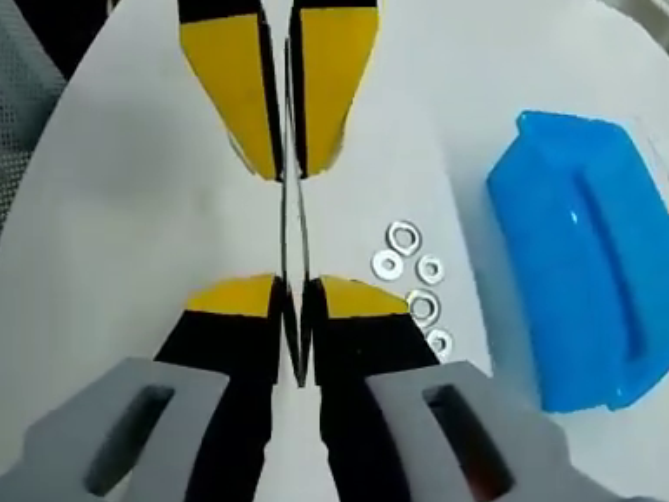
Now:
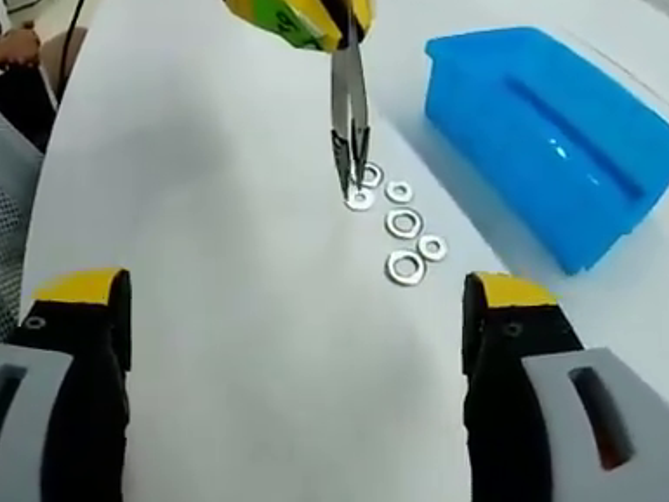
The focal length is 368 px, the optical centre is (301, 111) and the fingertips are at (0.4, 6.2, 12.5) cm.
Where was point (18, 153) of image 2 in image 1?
[38, 74]
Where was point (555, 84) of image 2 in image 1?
[617, 198]
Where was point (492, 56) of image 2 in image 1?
[574, 146]
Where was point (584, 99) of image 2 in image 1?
[637, 228]
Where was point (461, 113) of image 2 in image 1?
[520, 200]
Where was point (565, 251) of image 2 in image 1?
[553, 389]
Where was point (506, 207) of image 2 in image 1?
[522, 320]
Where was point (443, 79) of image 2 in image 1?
[520, 156]
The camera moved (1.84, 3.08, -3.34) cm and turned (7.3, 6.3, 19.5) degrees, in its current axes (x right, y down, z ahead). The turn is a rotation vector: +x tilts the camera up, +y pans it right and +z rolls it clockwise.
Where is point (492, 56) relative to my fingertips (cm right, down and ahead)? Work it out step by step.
Match in image 1: (574, 146)
Lens distortion: too large to triangulate
Depth by eye ≈ 24.7 cm
Right of the camera ≈ 14.3 cm
Down from the camera ≈ -4.1 cm
Offset = (right, down, depth) - fingertips = (14.3, -4.1, 24.7) - (0.4, 6.2, 12.5) = (13.9, -10.3, 12.2) cm
Between the fingers? no
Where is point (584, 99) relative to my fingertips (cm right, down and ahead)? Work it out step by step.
Match in image 1: (637, 228)
Lens distortion: noticeable, but triangulation still works here
Without the rotation = (637, 228) rotated by (-7.3, -6.3, -19.5) degrees = (603, 160)
Shift in y = 160 - 99 = 61 px
Pixels from centre = 160 - 111 = 49 px
Depth = (focal length · move down - pixels from centre · move ahead) / shift = (368 · 3.08 - 49 · (-3.34)) / 61 = (1133.44 - (-163.66)) / 61 = 1297.1 / 61 = 21.3 cm
Right of the camera ≈ 21.0 cm
Down from the camera ≈ -0.8 cm
Offset = (right, down, depth) - fingertips = (21.0, -0.8, 21.3) - (0.4, 6.2, 12.5) = (20.6, -7.0, 8.8) cm
Between the fingers? no
